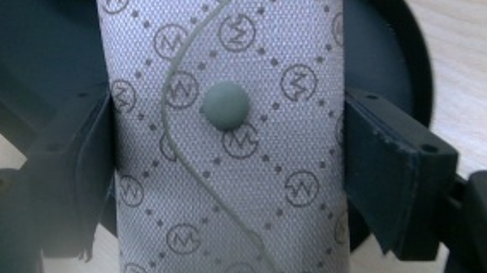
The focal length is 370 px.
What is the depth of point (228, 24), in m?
0.081
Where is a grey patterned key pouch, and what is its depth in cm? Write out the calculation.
Location: (222, 6)
Edges: (116, 105), (342, 99)
Apparent size = √((342 − 116)² + (105 − 99)²) = 226 px
Physical size ≈ 5.2 cm
Distance = focal length × physical size / apparent size = 370 × 5.2 / 226 = 8.5 cm
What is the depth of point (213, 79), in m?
0.083
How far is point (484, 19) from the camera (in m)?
0.148
